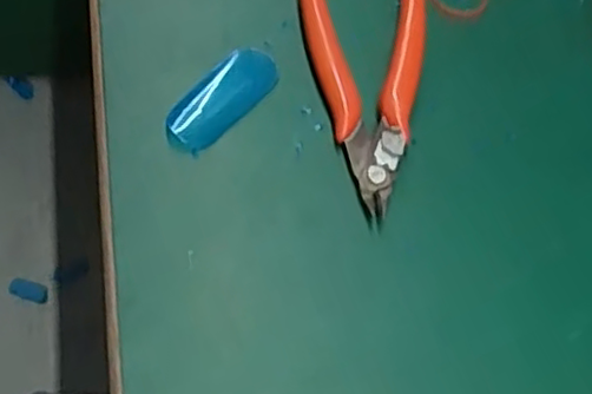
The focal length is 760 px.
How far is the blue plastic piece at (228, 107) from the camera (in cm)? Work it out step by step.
Edge pixels: (171, 144), (269, 55)
Actual size ≈ 5.7 cm
Size in the image = √((269 - 171)² + (144 - 55)²) = 132 px
Depth = focal length · actual size / size in the image = 760 · 5.7 / 132 = 32.8 cm
